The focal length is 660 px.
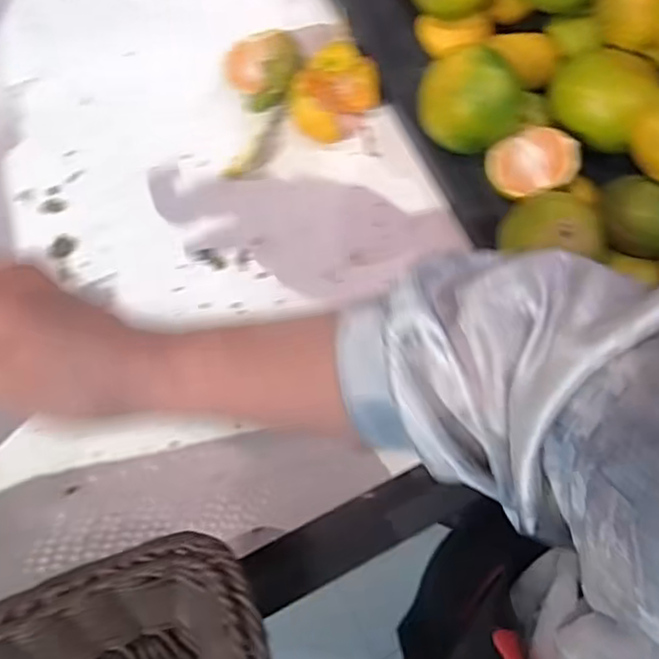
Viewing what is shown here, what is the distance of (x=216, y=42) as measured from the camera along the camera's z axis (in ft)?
1.843

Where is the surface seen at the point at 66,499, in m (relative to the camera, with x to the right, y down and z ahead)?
(-0.194, 0.122, 0.518)

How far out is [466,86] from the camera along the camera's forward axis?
41.9 cm

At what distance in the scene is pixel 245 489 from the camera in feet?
1.584

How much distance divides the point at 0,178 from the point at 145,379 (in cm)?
37.4

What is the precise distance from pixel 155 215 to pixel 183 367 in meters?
0.263

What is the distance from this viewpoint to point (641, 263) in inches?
17.36

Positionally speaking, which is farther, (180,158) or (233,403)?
(180,158)

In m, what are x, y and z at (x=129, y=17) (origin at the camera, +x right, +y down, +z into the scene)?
(-0.178, -0.281, 0.579)

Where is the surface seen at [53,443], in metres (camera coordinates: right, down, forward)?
(-0.206, 0.083, 0.523)

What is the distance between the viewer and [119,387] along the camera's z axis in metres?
0.310

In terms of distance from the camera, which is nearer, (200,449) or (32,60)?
(200,449)

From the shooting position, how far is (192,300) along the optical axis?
521 millimetres

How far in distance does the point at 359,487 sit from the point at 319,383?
194 millimetres

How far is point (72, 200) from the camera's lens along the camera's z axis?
556mm

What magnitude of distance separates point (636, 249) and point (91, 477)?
426 millimetres

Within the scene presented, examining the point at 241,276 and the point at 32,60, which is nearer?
the point at 241,276

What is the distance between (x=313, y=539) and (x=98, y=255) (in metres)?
0.280

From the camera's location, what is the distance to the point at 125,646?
41.2 centimetres

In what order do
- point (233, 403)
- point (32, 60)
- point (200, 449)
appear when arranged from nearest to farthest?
point (233, 403) < point (200, 449) < point (32, 60)

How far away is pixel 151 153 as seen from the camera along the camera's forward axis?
1.809ft

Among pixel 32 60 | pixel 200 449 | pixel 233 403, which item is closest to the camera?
pixel 233 403

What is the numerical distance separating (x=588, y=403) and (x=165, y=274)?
36.9 centimetres
